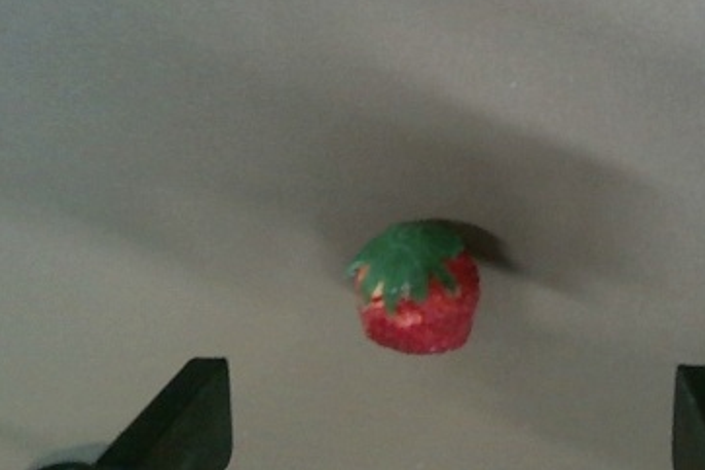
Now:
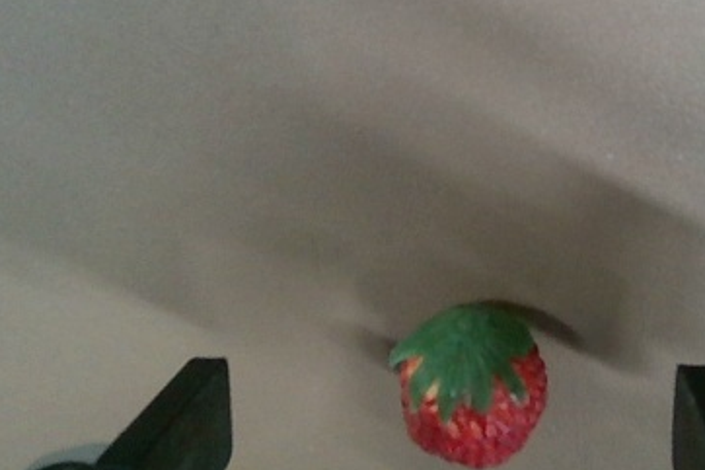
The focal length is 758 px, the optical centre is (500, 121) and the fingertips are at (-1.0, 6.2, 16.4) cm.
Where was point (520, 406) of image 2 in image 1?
[453, 298]
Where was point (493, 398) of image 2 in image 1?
[428, 291]
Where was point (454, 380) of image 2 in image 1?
[395, 278]
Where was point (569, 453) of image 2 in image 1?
[513, 349]
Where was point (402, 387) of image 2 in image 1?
[357, 295]
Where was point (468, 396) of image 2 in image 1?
[406, 291]
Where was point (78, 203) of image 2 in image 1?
[70, 166]
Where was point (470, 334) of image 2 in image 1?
[407, 242]
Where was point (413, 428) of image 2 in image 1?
[366, 324]
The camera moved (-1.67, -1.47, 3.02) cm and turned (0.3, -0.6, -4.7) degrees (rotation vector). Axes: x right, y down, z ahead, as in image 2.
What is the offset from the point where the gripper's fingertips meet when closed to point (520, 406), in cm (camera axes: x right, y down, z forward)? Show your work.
In image 1: (453, 298)
Lens distortion: small
With the camera's turn undone = (453, 298) rotated by (-0.3, 0.6, 4.7) degrees = (446, 298)
Parallax in y = 298 - 406 = -108 px
Pixels from centre = 298 - 121 = 177 px
Depth = (focal length * move down - pixels from centre * move ahead) / parallax = (758 * (-1.47) - 177 * 3.02) / (-108) = (-1114.26 - 534.54) / (-108) = -1648.8 / (-108) = 15.3 cm
Right of the camera = (x - centre x) * depth / focal length = (520 - 500) * 15.3 / 758 = 0.4 cm
Down from the camera = (y - centre y) * depth / focal length = (406 - 121) * 15.3 / 758 = 5.8 cm
Offset = (right, down, depth) - fingertips = (0.4, 5.8, 15.3) - (-1.0, 6.2, 16.4) = (1.4, -0.4, -1.1) cm
Between the fingers? yes
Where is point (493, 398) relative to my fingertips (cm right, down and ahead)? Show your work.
In image 1: (428, 291)
Lens distortion: small
With the camera's turn undone = (428, 291) rotated by (-0.3, 0.6, 4.7) degrees = (422, 289)
Parallax in y = 289 - 398 = -109 px
Pixels from centre = 289 - 121 = 168 px
Depth = (focal length * move down - pixels from centre * move ahead) / parallax = (758 * (-1.47) - 168 * 3.02) / (-109) = (-1114.26 - 507.36) / (-109) = -1621.62 / (-109) = 14.9 cm
Right of the camera = (x - centre x) * depth / focal length = (493 - 500) * 14.9 / 758 = -0.1 cm
Down from the camera = (y - centre y) * depth / focal length = (398 - 121) * 14.9 / 758 = 5.4 cm
Offset = (right, down, depth) - fingertips = (-0.1, 5.4, 14.9) - (-1.0, 6.2, 16.4) = (0.9, -0.8, -1.5) cm
Between the fingers? yes
